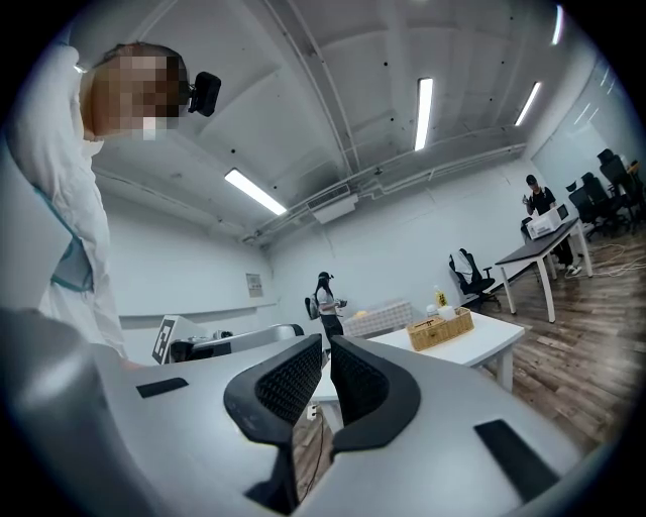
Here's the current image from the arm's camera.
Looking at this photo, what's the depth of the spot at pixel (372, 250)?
Approx. 3.121 metres
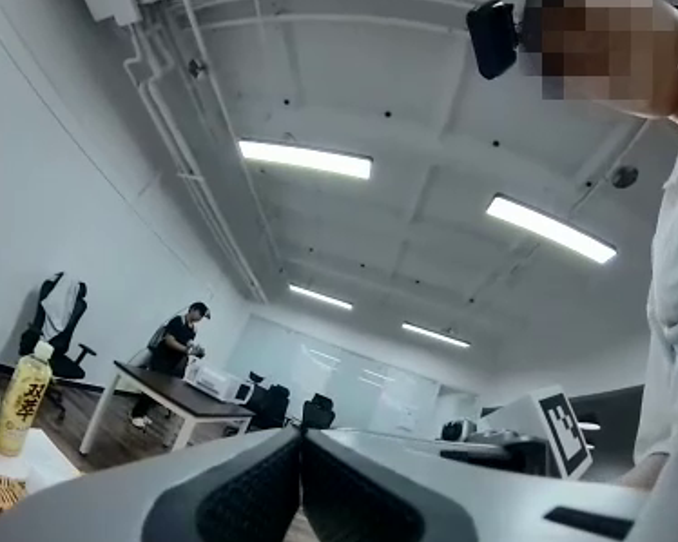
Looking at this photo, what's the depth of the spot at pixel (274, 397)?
Approx. 4.215 metres
